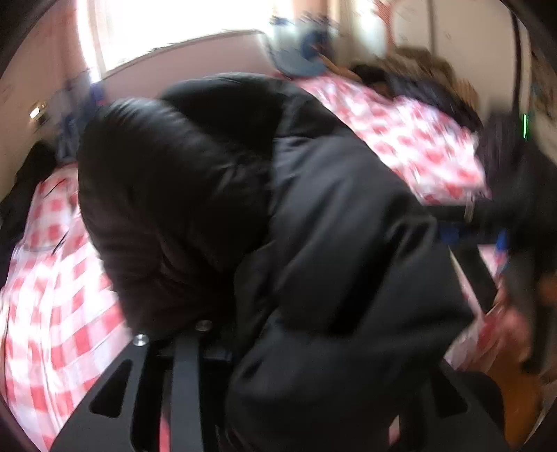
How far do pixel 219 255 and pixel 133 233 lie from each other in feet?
0.13

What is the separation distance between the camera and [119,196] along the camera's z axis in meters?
0.07

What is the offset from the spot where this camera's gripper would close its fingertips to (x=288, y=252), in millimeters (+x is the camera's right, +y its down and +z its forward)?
(3, -28, -59)

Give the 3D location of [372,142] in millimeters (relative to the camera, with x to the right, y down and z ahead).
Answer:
(269, -261, 537)

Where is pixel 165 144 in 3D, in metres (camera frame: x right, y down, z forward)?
(-0.045, -0.035, 0.071)

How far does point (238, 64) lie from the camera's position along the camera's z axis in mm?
896

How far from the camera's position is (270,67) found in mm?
993

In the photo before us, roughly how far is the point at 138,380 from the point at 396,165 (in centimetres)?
56.1

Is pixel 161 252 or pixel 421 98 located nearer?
pixel 161 252

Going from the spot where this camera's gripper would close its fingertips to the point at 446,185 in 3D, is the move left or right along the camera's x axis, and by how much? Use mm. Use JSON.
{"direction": "right", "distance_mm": 394}

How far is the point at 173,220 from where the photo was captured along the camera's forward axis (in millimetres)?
73

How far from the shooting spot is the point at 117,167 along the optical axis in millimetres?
66

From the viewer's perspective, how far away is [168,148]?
71 millimetres

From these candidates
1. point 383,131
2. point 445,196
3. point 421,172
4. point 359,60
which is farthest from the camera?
point 359,60

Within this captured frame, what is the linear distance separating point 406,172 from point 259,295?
1.616 feet

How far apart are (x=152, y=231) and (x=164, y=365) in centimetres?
5.4

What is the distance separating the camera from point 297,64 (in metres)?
0.94

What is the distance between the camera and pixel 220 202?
0.253 ft

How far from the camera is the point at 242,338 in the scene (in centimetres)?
6.8

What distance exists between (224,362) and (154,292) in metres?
0.04

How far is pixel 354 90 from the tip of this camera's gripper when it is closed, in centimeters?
98.2

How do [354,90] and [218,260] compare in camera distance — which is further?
[354,90]

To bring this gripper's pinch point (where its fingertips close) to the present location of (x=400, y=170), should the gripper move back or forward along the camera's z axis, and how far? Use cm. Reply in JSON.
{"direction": "forward", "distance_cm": 29.8}

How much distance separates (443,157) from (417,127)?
0.656ft

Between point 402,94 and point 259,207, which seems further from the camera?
point 402,94

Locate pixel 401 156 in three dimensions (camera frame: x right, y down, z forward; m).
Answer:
(0.323, -0.201, 0.474)

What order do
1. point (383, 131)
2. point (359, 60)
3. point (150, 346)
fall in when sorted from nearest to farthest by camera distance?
point (150, 346) → point (383, 131) → point (359, 60)
